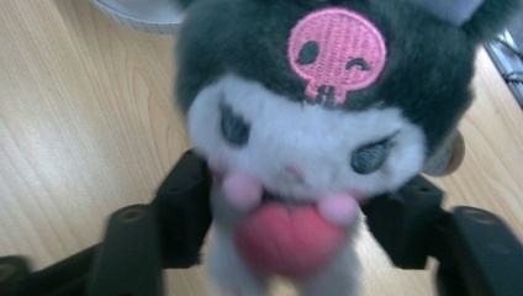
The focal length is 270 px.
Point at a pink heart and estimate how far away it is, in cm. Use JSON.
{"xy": [288, 241], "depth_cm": 7.2}
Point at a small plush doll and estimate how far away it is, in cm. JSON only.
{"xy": [357, 120], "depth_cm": 7.0}
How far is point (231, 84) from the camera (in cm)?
7.3
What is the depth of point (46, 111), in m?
0.203
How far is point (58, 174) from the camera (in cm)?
20.2
